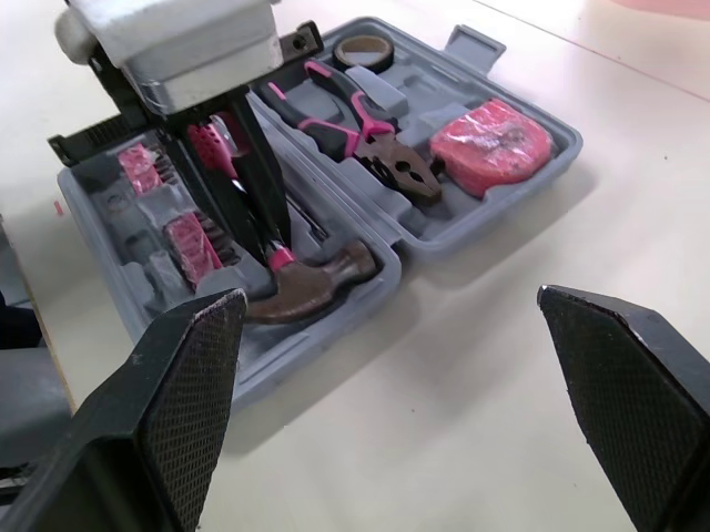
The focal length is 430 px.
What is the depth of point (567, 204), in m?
0.222
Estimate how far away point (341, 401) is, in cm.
18.5
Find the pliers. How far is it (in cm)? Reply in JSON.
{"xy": [391, 161], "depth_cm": 23.9}
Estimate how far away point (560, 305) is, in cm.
9.1
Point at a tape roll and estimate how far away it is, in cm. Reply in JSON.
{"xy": [371, 52], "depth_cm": 31.2}
